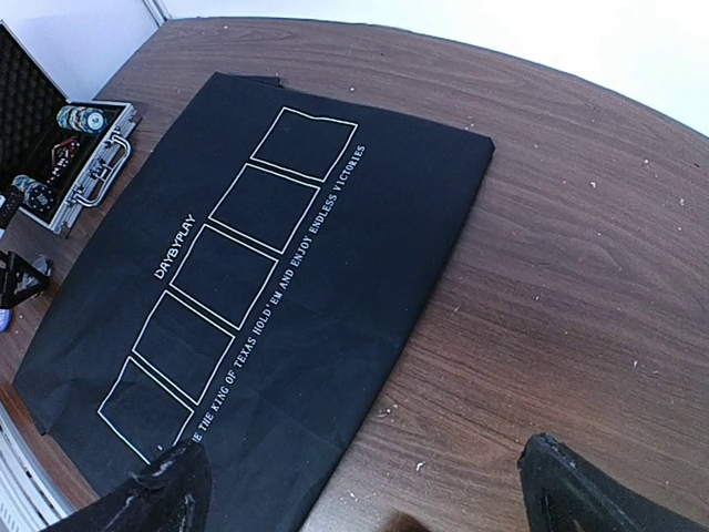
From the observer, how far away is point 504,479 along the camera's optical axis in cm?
23.4

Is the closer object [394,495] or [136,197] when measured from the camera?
[394,495]

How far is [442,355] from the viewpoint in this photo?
0.912 feet

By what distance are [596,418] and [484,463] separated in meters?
0.097

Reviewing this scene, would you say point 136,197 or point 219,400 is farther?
point 136,197

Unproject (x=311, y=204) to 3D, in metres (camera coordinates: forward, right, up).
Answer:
(0.340, -0.044, 0.053)

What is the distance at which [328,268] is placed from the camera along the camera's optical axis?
1.031 ft

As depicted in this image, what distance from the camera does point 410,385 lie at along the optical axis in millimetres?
273

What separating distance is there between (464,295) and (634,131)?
0.285 meters

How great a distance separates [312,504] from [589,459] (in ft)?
0.710

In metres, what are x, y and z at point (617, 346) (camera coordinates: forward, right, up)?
(0.254, 0.212, -0.068)

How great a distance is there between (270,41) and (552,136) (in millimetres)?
398

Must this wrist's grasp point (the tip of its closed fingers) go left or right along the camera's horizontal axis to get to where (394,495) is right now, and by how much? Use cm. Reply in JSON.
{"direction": "right", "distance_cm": 2.4}

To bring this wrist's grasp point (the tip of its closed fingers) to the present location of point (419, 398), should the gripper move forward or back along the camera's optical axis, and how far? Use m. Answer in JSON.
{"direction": "forward", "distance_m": 0.176}

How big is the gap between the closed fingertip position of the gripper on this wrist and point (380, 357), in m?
0.187

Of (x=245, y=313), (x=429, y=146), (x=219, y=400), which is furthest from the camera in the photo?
(x=429, y=146)

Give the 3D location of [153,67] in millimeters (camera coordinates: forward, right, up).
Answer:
(508, -346, 328)

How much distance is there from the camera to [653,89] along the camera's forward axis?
1.040 ft

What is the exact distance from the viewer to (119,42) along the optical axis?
551 millimetres

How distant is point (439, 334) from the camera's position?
284 millimetres

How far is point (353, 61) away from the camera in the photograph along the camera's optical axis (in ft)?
1.377

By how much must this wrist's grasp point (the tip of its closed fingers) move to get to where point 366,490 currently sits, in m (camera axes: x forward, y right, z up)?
(0.154, 0.003, -0.115)

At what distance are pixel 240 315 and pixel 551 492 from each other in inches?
11.07

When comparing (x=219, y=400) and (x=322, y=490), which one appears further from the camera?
(x=219, y=400)

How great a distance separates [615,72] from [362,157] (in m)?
0.323

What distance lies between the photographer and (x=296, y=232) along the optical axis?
0.333m

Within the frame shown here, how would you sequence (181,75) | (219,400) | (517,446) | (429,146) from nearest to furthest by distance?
(517,446) → (219,400) → (429,146) → (181,75)
